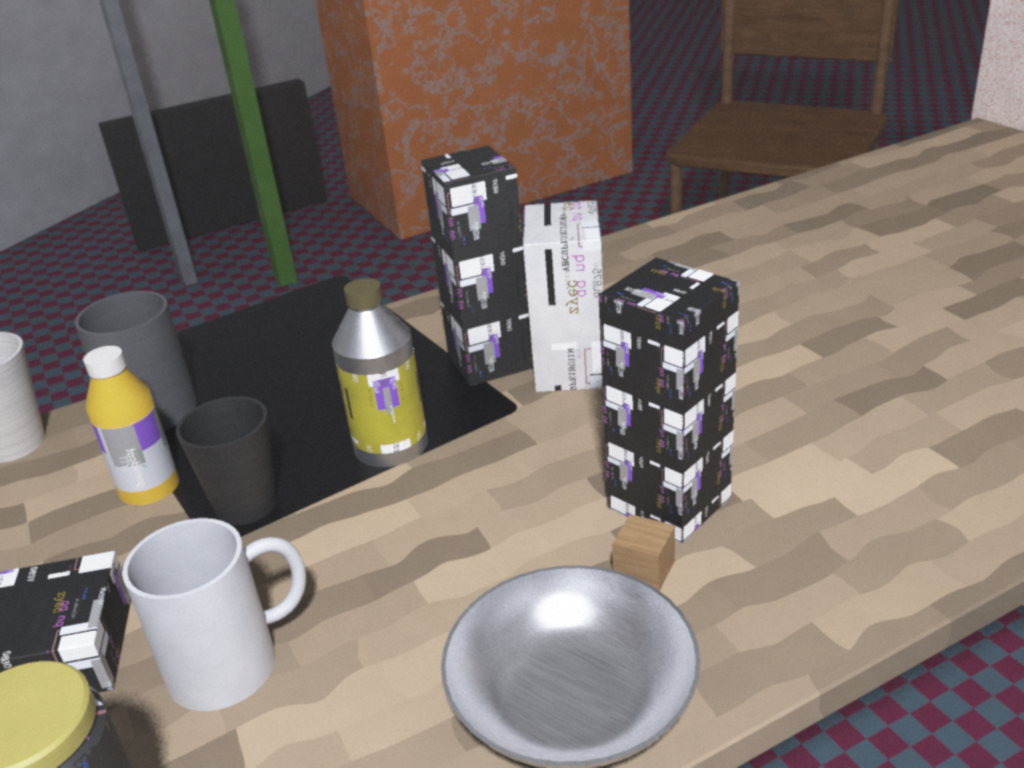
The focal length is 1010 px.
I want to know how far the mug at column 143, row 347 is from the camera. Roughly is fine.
About 93 cm
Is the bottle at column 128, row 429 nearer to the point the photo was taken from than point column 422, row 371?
Yes
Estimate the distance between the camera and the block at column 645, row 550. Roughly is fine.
About 73 cm
